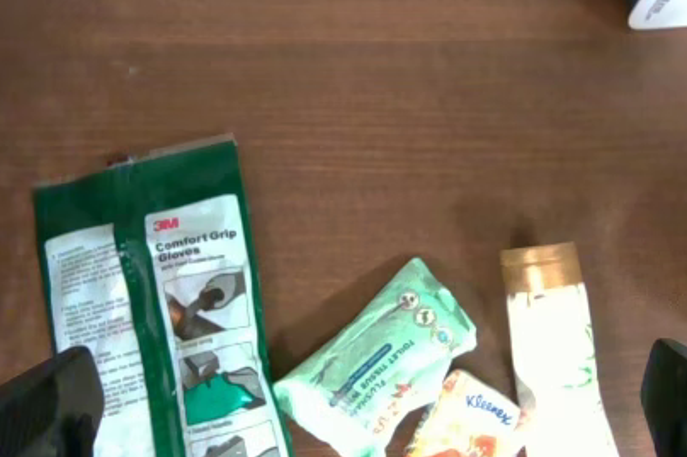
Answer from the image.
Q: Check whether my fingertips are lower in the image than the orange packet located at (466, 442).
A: no
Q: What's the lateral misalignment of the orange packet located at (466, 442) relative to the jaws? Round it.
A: right 5 cm
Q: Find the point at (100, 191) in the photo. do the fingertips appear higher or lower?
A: lower
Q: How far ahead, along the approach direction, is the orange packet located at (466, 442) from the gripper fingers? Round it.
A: 15 cm
